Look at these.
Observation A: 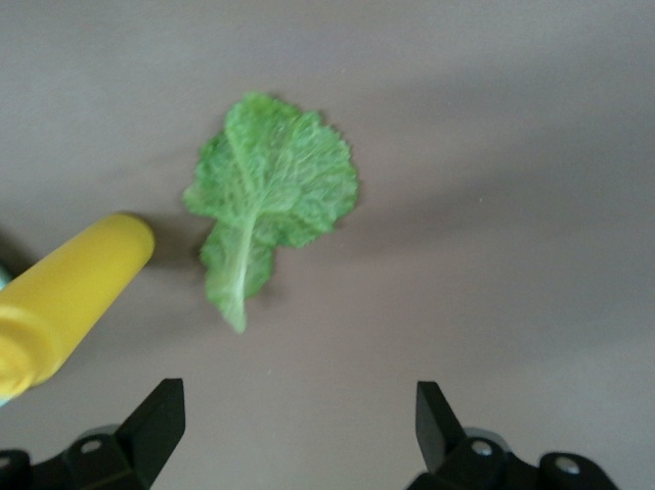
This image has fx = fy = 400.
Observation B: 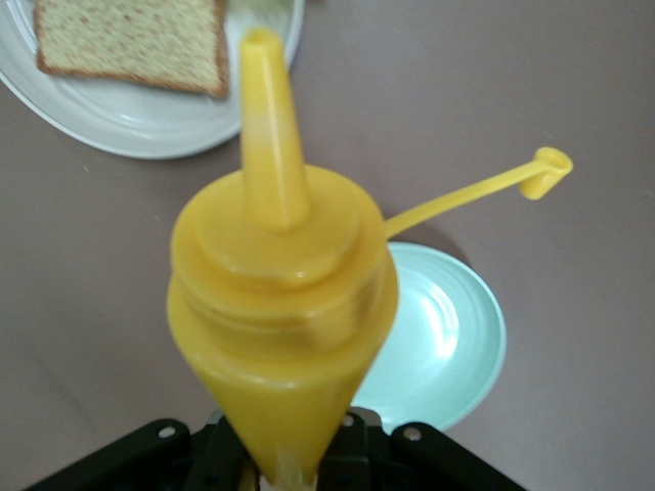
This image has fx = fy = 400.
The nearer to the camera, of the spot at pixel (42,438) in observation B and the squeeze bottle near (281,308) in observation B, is the squeeze bottle near (281,308) in observation B.
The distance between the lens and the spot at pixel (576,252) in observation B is 0.326 m.
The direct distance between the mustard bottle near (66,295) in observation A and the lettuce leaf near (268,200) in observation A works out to 0.136 m.
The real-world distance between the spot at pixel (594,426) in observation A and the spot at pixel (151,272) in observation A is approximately 0.477 m.
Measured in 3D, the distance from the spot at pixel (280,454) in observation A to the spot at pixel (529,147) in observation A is 0.380 m.
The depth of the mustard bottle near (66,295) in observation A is 0.210 m.
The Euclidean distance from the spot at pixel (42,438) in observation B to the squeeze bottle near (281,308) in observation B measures 0.444 m.
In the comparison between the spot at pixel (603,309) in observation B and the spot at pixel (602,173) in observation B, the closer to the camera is the spot at pixel (602,173) in observation B.
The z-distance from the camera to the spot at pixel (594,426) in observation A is 0.423 m.
